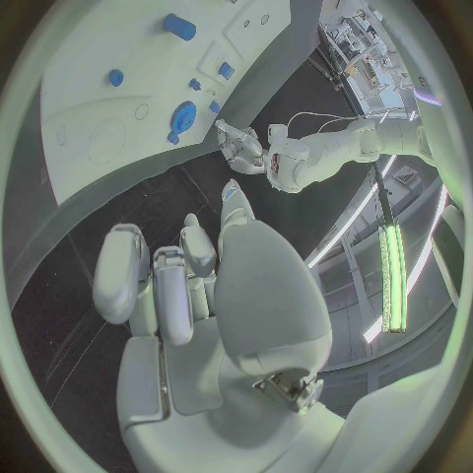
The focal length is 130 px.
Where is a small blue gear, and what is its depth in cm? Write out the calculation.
Position in the image: (182, 117)
Edge pixels: (175, 133), (191, 101)
Span in pixels = sqrt((191 - 175)^2 + (133 - 101)^2) = 36 px
Actual span: about 6.0 cm
Distance from the camera = focal length * actual span / span in pixels = 130 * 6.0 / 36 = 21.7 cm
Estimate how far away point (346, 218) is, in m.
1.954
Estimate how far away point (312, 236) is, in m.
1.116
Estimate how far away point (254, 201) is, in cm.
106.1
